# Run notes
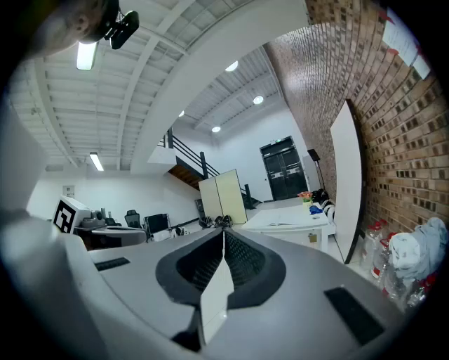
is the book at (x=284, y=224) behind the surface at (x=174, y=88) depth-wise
No.

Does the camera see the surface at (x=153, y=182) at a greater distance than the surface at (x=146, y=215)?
Yes.

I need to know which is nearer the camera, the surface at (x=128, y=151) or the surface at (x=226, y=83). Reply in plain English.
It looks like the surface at (x=128, y=151) is nearer.

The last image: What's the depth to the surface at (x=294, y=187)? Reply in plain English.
The camera is 5.14 m from the surface at (x=294, y=187).

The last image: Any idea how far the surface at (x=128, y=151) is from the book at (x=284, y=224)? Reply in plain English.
Somewhere around 3.89 m.

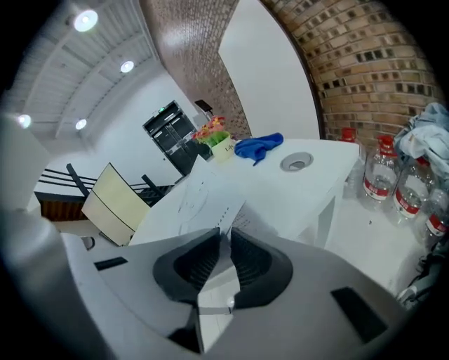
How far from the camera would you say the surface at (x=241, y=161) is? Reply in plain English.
Approximately 0.34 m.

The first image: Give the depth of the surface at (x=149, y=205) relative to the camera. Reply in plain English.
Somewhere near 3.64 m.

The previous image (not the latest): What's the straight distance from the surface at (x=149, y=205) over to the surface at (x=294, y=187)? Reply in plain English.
About 6.97 m.

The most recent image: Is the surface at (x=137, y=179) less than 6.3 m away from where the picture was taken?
Yes.

